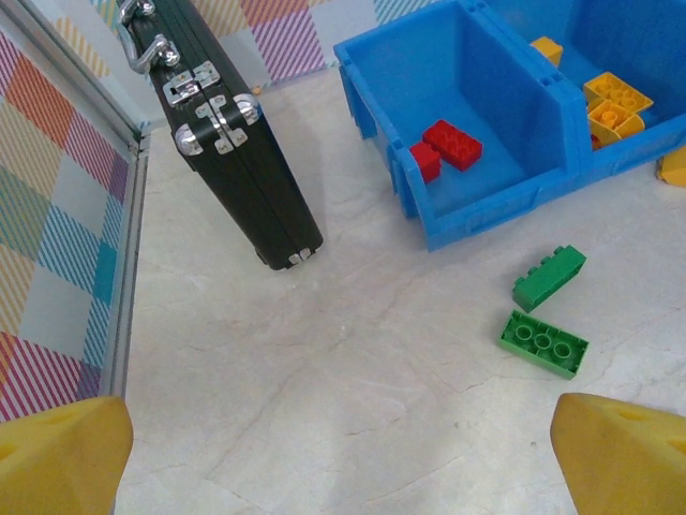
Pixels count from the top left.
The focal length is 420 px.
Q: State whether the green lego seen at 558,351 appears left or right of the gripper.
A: right
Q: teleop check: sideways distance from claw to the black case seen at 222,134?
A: left 7.9 centimetres
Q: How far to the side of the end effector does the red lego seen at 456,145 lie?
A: right 13.4 centimetres
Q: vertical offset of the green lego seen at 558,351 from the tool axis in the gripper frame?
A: down 15.3 centimetres
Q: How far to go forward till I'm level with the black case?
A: 23.1 centimetres
